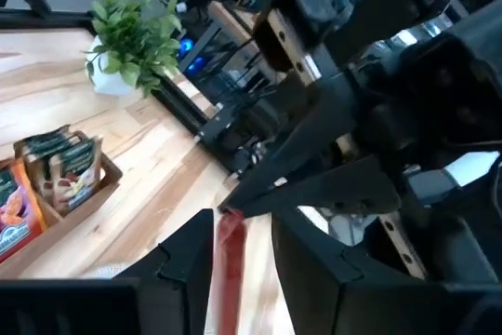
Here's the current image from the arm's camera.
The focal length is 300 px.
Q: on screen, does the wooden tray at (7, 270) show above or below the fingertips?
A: below
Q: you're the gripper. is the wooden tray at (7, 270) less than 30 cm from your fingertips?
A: yes
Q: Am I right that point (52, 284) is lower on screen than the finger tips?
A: yes
